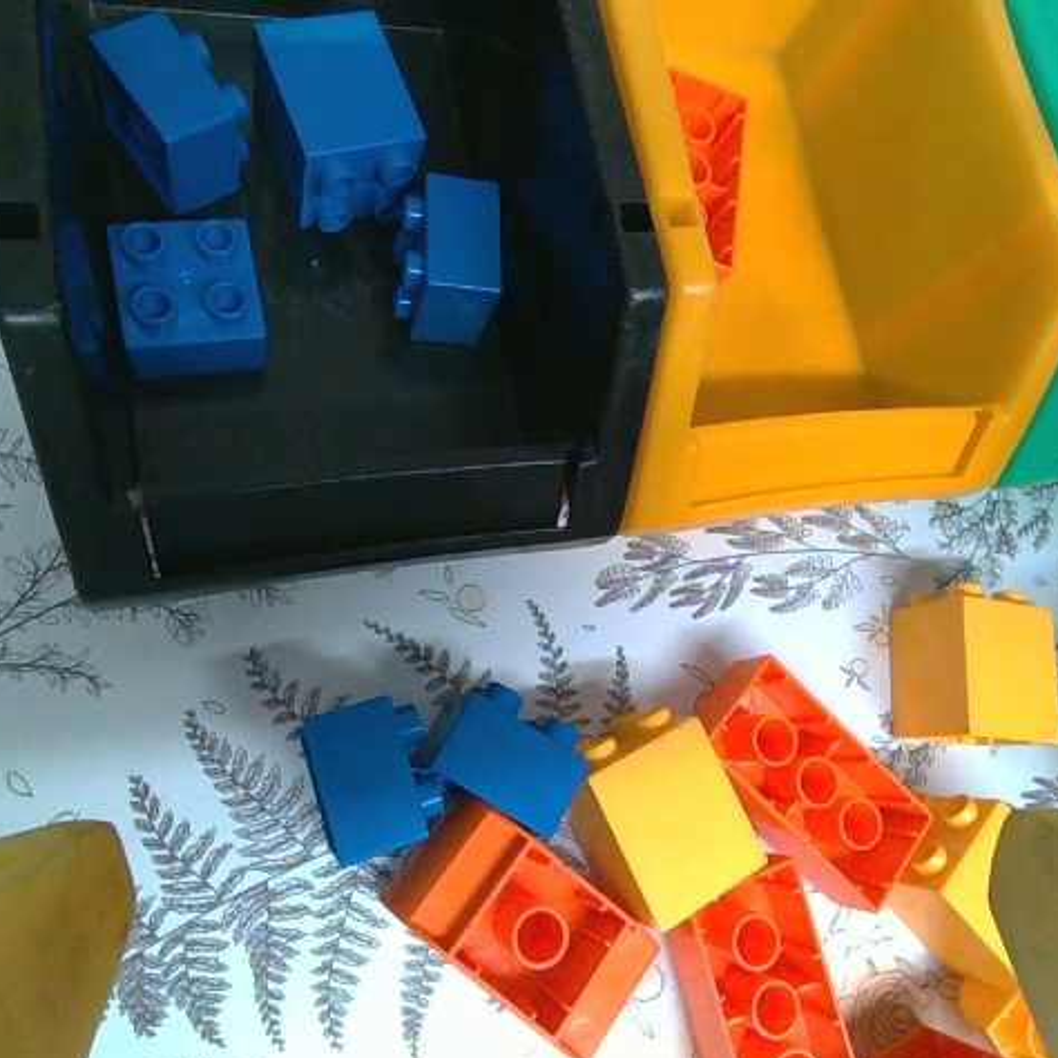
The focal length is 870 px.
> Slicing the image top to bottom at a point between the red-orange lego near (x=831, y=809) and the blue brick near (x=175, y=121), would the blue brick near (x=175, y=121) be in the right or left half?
left
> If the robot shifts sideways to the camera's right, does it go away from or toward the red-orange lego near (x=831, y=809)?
toward
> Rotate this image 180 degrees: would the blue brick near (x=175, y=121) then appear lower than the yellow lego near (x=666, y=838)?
yes
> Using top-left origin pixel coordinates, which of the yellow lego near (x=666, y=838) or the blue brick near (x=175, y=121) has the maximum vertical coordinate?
the yellow lego
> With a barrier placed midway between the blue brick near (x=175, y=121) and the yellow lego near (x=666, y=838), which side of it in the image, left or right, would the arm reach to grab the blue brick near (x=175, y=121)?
left
